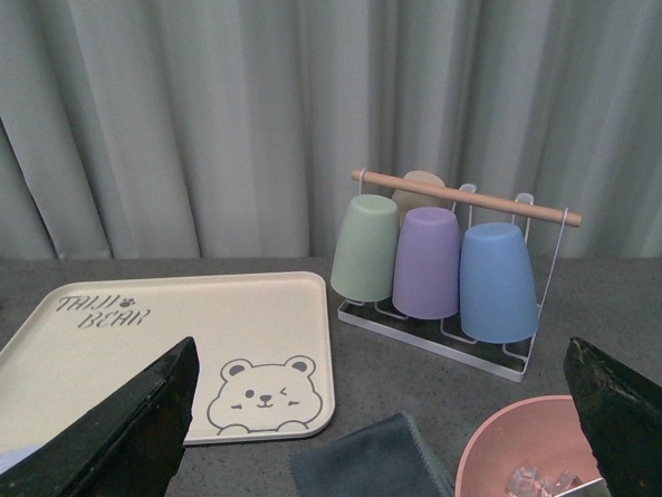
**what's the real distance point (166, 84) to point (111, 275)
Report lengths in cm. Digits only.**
29.3

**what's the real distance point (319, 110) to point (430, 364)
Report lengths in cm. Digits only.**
36.4

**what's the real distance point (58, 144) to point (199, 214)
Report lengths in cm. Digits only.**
20.5

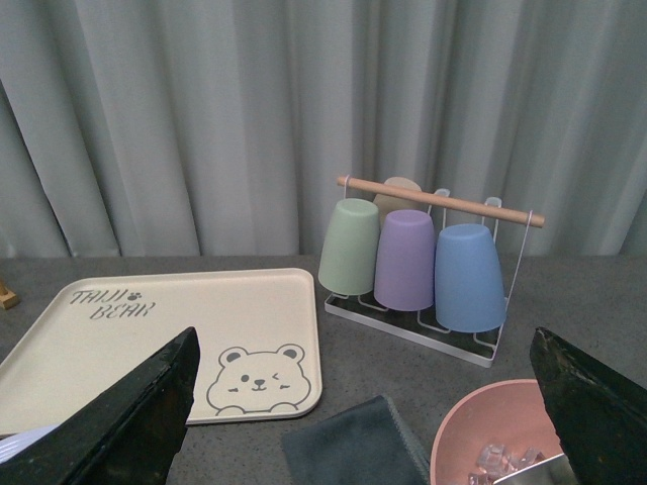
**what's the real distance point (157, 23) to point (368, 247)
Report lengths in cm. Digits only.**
40.6

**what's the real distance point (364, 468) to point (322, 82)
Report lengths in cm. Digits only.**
48.6

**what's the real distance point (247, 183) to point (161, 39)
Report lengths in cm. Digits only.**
22.5

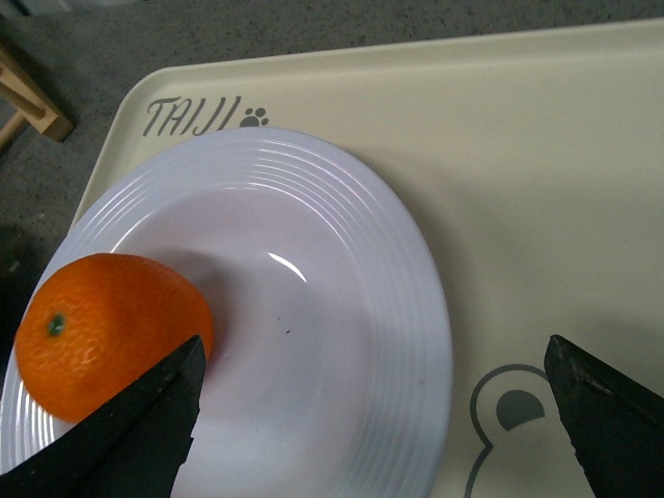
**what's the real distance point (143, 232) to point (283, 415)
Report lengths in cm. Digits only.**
12.3

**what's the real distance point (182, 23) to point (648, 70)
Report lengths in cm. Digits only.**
30.1

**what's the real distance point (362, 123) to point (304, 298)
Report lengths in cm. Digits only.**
9.4

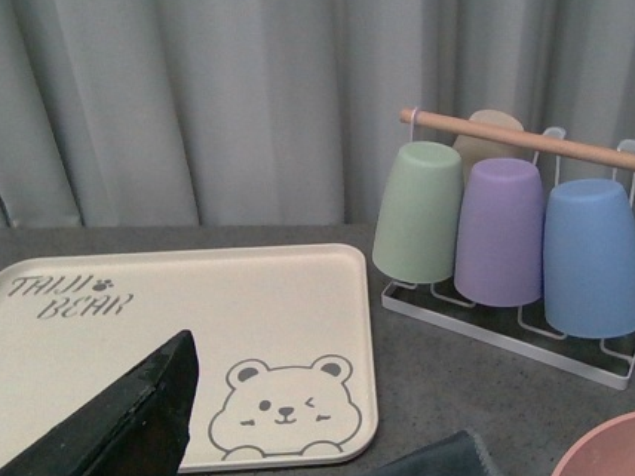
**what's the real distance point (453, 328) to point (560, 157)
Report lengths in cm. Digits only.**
17.8

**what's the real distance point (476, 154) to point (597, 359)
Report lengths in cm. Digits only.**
20.3

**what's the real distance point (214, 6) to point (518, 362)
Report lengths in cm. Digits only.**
43.8

